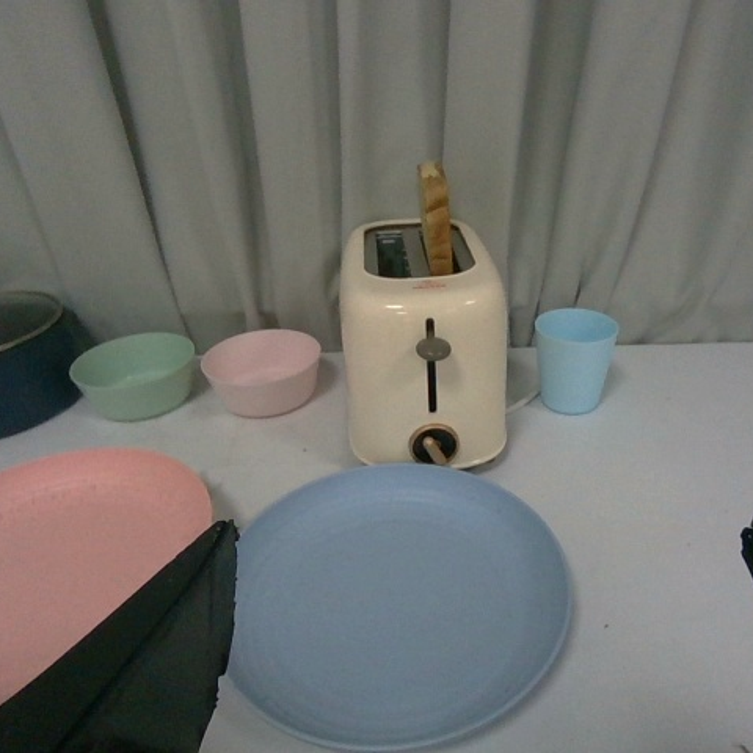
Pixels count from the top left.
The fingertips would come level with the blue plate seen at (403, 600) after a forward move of 0.207 m.
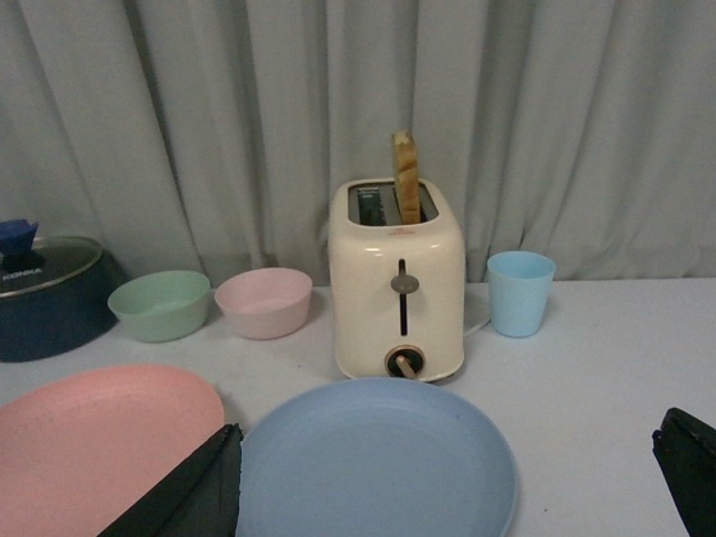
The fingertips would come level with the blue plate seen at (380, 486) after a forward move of 0.209 m.
